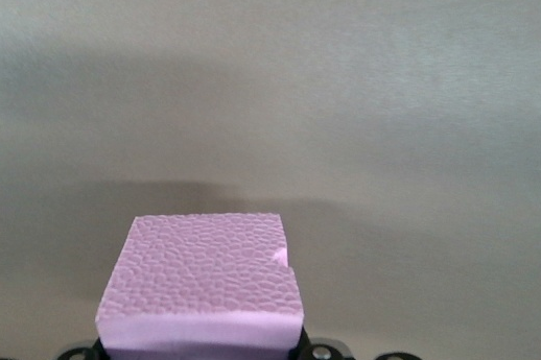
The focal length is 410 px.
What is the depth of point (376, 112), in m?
0.210
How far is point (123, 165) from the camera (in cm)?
22.1
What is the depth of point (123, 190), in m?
0.224
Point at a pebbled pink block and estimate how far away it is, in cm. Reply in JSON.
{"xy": [198, 316], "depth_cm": 11.2}
